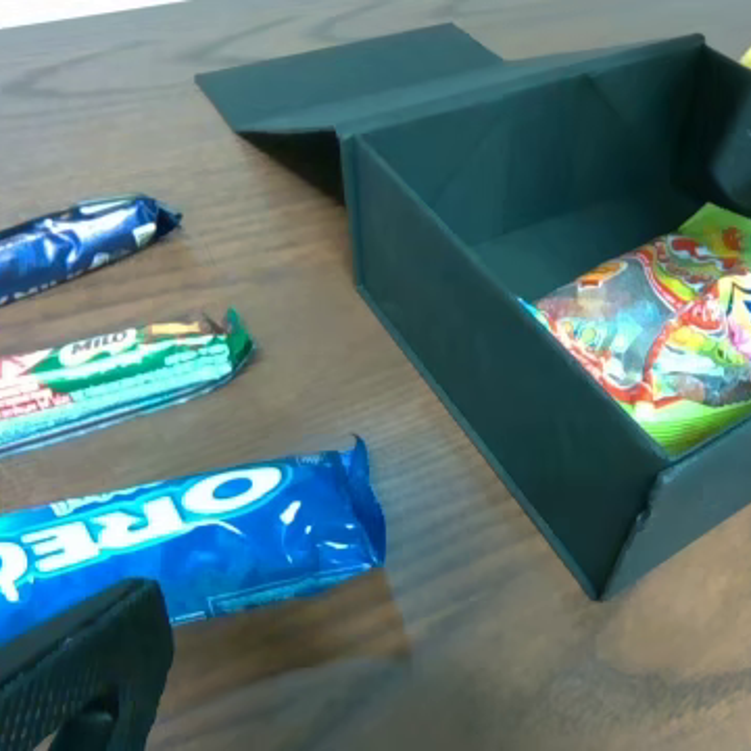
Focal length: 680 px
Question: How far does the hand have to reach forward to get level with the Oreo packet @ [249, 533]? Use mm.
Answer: About 86 millimetres.

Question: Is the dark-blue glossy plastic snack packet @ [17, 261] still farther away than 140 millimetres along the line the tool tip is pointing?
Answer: Yep.

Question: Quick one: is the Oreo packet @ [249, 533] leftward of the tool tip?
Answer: Yep.

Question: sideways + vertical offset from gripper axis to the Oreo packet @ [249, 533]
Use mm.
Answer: Left: 65 millimetres, down: 56 millimetres.

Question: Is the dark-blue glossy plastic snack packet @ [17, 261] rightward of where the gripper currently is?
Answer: Nope.

